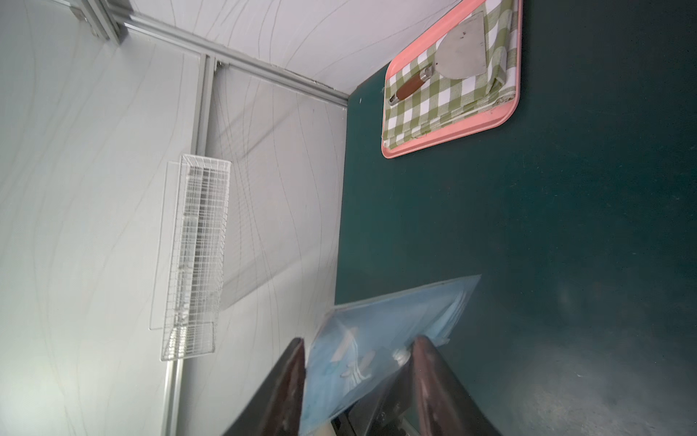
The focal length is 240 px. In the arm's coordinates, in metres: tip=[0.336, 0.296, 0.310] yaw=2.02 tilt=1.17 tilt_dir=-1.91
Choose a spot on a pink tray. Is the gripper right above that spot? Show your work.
Pink tray: at (487, 120)
Going straight down, the gripper lands at: (615, 309)
Error right in the image ≈ -0.092 m
Error up in the image ≈ 0.244 m
Image right, in the arm's axes = (cos(yaw), sin(yaw)) = (cos(2.02), sin(2.02)) = (-0.434, 0.901)
Image up, in the arm's axes = (-sin(yaw), cos(yaw)) = (-0.901, -0.434)
Move = error right · image right + error up · image up = -0.092 · (-0.434, 0.901) + 0.244 · (-0.901, -0.434) = (-0.180, -0.189) m
Goal = tip + move = (0.336, 0.296) + (-0.180, -0.189) = (0.156, 0.107) m
Distance to move = √((-0.180)² + (-0.189)²) = 0.261 m
Lined up (within 0.02 m)? 0.261 ≥ 0.02, so no
